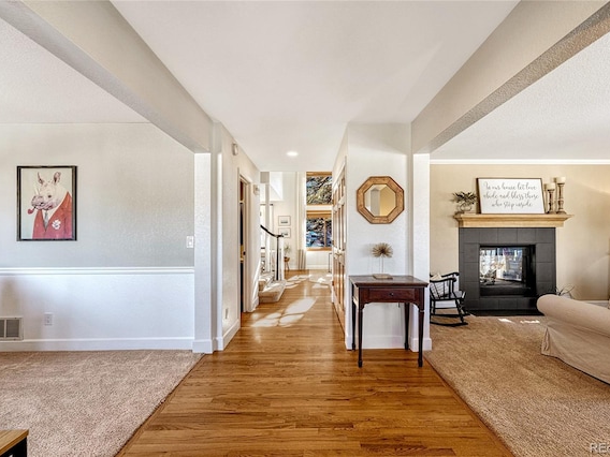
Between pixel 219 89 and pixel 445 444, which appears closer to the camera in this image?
pixel 445 444

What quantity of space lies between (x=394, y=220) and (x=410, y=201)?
0.85ft

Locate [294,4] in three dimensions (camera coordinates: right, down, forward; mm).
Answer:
(-49, -1128, 1673)

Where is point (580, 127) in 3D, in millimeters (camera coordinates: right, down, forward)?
(3113, -1145, 3637)

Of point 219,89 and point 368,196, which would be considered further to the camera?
point 368,196

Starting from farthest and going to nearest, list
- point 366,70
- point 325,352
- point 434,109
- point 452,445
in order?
point 325,352 > point 434,109 > point 366,70 > point 452,445

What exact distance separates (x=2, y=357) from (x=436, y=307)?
5.19m

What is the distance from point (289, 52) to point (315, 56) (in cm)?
17

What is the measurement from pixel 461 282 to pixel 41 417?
16.8 ft

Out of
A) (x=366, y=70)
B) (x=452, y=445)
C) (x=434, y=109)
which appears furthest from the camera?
(x=434, y=109)

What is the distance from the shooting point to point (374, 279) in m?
3.24

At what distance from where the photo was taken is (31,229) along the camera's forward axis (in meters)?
3.51

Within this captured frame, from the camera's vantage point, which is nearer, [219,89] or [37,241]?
[219,89]

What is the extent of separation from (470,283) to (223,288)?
380cm

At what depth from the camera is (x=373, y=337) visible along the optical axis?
349 centimetres

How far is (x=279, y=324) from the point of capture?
14.4ft

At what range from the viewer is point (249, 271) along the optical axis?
5121mm

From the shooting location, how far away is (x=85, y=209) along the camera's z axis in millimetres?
3538

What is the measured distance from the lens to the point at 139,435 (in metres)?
2.08

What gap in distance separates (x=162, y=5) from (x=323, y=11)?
815 mm

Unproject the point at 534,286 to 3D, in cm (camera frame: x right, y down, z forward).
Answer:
(365, 93, 515)

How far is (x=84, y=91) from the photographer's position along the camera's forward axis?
9.15 ft

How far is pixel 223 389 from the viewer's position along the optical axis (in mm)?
2624
